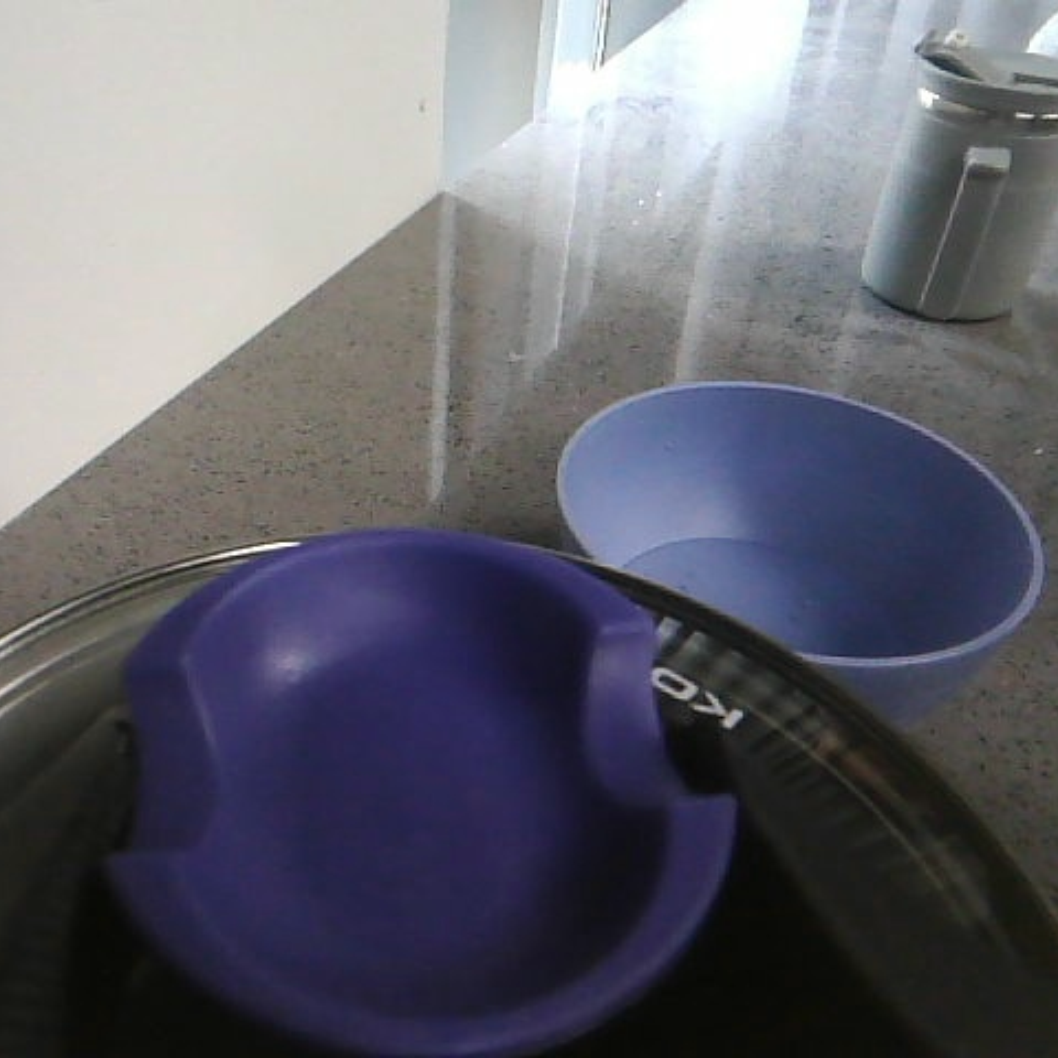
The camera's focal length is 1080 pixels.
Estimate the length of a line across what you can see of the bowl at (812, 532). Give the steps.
Physical span: about 14.6 cm
Edges: (607, 410), (1013, 631)
Apparent span = sqrt((1013 - 607)^2 + (631 - 410)^2) = 462 px
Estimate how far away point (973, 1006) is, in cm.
6.8
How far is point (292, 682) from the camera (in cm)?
11.1
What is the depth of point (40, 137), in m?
0.396
